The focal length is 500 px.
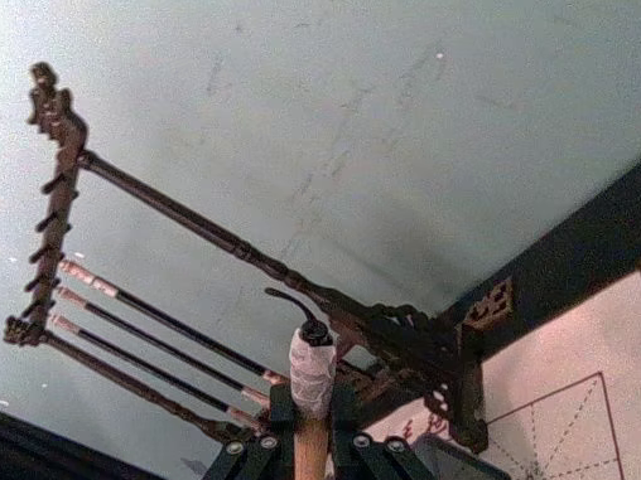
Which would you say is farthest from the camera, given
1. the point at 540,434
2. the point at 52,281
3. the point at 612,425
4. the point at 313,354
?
the point at 52,281

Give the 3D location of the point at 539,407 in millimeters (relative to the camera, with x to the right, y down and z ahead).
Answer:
(134, 103, 312)

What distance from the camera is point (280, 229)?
0.474 metres

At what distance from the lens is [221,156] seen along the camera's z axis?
1.414 feet

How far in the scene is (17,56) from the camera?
409 millimetres

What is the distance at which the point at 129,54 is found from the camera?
384mm

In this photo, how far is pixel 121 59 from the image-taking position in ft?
1.274

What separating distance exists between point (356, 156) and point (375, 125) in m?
0.033

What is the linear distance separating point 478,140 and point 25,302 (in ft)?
2.098

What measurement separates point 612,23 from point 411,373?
252 millimetres

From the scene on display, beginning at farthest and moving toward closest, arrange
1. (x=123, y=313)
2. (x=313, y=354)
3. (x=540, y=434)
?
(x=123, y=313) > (x=540, y=434) > (x=313, y=354)

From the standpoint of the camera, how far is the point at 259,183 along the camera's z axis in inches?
17.38

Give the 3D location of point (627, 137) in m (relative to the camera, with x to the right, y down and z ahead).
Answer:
(0.205, -0.069, 0.344)

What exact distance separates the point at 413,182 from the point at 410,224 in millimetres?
45

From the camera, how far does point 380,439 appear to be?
0.459m

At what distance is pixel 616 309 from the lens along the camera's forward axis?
29.6 cm

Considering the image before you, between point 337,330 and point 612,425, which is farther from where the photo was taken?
point 337,330

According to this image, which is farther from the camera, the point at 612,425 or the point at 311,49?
the point at 311,49

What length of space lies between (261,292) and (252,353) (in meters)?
0.118

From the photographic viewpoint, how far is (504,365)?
36.1 cm

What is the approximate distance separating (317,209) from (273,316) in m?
0.173

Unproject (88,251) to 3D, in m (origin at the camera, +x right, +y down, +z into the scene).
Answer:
(-0.270, 0.013, 0.562)
